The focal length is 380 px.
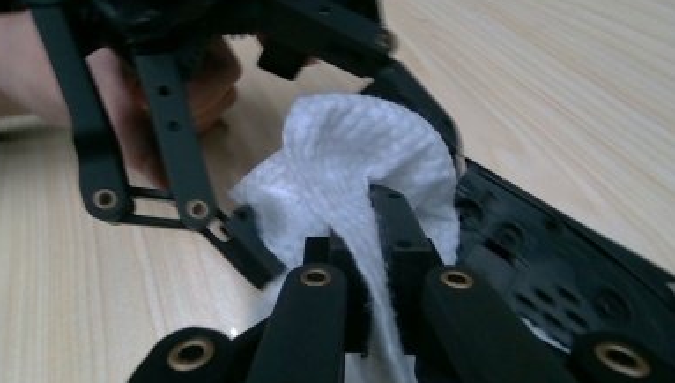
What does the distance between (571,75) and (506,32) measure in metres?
0.050

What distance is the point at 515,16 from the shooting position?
0.241 m

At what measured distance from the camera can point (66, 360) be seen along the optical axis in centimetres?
14.8

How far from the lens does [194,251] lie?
0.170m

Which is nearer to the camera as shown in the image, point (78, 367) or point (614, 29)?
point (78, 367)

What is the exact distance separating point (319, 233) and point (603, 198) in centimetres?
13.3

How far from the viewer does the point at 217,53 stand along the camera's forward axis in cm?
15.8

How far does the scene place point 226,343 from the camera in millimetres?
56

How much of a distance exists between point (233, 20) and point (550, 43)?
0.610ft

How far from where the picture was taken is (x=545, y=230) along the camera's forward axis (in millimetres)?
117

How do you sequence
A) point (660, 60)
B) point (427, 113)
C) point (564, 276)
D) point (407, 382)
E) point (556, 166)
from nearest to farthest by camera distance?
point (407, 382) < point (564, 276) < point (427, 113) < point (556, 166) < point (660, 60)

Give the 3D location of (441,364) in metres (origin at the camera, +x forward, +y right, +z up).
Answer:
(0.063, 0.017, -0.028)

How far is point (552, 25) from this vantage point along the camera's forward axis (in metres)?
0.232

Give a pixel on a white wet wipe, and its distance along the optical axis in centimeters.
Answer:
[367, 161], 9.8 centimeters

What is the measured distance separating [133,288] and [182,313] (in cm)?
2.8

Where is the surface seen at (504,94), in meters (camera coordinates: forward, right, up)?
(0.203, 0.088, 0.051)

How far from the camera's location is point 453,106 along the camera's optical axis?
202 millimetres

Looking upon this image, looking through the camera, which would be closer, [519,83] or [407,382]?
[407,382]
